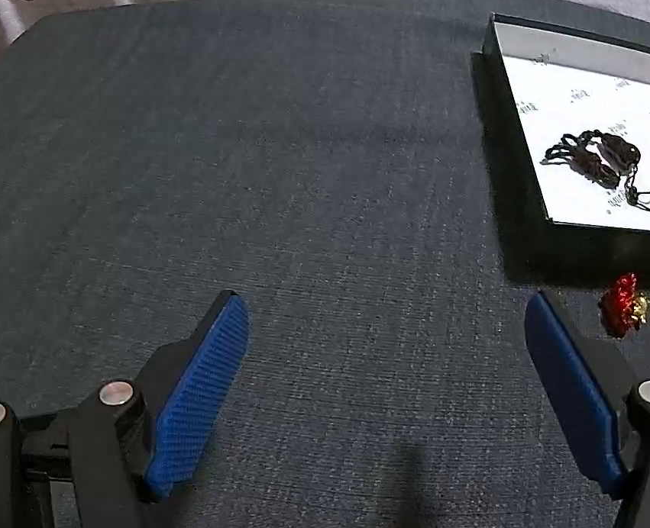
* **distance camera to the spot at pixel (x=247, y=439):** 171mm
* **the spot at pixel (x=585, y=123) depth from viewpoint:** 278mm
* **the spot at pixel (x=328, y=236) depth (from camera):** 226mm
